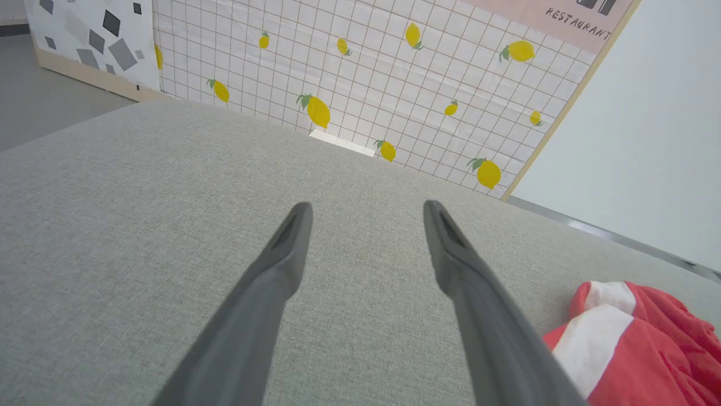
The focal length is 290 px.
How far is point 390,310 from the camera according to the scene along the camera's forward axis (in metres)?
0.223

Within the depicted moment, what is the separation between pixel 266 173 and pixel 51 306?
200mm

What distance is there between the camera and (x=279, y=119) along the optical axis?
0.942 m

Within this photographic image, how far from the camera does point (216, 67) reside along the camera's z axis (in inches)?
34.89

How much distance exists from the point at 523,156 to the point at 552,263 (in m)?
0.638

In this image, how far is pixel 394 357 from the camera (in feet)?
0.647

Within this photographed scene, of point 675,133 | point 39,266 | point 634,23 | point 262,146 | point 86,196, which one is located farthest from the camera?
point 675,133

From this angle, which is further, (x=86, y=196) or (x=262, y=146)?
(x=262, y=146)

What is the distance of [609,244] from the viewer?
0.439m

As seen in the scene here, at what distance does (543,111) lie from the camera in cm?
78.9

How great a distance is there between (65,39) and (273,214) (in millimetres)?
1310

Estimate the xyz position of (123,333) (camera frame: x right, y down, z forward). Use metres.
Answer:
(-0.140, 0.077, 0.165)

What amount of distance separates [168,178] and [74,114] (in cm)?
101.0

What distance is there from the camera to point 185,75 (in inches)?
36.33

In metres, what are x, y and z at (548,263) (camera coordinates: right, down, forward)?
(0.218, 0.070, 0.332)

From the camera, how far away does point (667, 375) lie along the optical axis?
7.93 inches

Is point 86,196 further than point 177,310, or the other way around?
point 86,196

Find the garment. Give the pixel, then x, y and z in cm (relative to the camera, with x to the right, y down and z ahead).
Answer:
(638, 352), at (21.5, 11.6, 21.5)
